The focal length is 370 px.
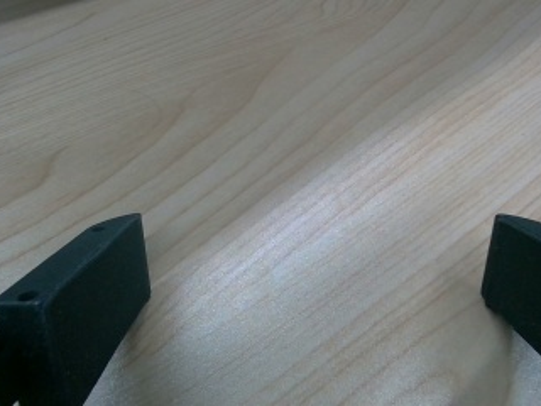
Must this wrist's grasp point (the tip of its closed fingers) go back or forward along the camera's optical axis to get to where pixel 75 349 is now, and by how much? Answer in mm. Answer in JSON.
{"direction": "back", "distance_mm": 44}

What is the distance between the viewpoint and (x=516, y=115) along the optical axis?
18.7 cm

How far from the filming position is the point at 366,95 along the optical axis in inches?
7.79

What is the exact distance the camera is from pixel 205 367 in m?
0.12

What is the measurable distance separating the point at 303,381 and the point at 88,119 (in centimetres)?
15.9

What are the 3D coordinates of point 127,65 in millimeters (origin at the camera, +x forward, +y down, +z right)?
(217, -81, -84)

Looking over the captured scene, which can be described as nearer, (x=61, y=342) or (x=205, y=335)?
(x=61, y=342)

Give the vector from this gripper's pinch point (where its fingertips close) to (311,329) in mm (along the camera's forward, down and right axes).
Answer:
(9, 35, 1)

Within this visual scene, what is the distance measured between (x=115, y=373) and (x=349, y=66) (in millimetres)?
191

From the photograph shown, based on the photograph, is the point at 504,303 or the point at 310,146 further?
the point at 310,146

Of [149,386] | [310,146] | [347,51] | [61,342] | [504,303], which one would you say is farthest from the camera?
[347,51]

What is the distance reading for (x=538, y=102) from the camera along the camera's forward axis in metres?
0.19

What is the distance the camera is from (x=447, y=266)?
135 millimetres

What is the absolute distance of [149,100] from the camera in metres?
0.20

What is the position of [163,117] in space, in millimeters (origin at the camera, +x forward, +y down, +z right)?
(188, -43, -54)

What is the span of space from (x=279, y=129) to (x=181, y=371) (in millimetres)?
116

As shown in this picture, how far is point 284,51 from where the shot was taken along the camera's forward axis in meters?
0.23

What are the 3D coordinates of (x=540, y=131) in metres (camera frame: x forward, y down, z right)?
(0.180, -0.036, 0.137)

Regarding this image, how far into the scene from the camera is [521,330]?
0.09m

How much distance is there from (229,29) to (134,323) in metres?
0.19

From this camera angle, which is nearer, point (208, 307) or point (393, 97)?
point (208, 307)

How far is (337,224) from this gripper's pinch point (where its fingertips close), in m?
0.04

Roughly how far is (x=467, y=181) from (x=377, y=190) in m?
0.04

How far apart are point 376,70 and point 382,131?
52 mm

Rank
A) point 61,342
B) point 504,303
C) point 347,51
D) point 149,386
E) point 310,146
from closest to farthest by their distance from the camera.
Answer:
point 61,342, point 504,303, point 149,386, point 310,146, point 347,51

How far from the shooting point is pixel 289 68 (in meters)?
0.21

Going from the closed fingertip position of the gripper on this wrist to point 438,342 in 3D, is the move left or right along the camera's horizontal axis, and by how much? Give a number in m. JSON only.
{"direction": "right", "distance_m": 0.042}
